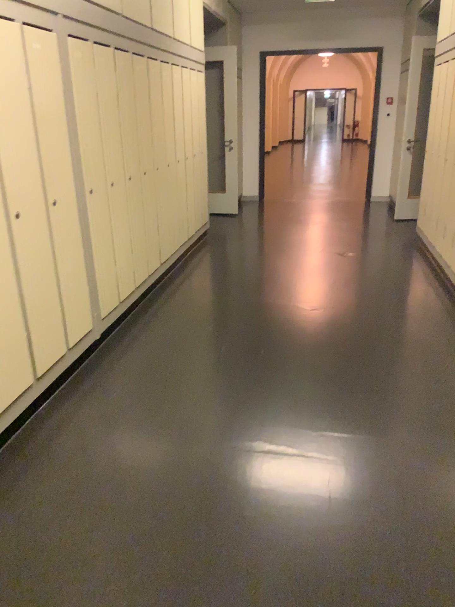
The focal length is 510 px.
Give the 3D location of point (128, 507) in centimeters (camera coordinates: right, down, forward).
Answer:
(-37, 79, 189)

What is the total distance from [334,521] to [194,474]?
0.58m

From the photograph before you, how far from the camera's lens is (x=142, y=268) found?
386cm

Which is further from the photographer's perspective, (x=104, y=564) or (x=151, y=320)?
(x=151, y=320)

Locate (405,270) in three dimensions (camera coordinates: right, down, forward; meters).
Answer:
(1.62, -0.24, 4.58)

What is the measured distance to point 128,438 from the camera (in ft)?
7.55

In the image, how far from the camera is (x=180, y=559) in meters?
1.67

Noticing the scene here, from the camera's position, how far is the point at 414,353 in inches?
119

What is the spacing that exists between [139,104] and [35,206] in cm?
163

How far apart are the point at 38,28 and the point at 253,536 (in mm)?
2333

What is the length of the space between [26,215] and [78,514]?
1.28 m

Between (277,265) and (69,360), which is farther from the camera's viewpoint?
(277,265)

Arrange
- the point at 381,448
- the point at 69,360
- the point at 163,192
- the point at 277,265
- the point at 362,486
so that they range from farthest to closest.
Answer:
the point at 277,265, the point at 163,192, the point at 69,360, the point at 381,448, the point at 362,486

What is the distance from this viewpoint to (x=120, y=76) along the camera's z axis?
10.8 feet

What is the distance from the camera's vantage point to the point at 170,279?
4402 millimetres

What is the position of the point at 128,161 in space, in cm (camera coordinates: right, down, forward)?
(-67, -93, 345)

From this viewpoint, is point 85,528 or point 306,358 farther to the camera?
point 306,358

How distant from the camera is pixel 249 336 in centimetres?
328

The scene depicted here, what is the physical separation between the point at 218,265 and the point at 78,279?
213cm

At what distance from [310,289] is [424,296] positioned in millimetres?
874

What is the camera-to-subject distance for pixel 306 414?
2451 millimetres

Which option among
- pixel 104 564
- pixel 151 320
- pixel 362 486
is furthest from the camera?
pixel 151 320

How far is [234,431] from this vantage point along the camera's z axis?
234 cm
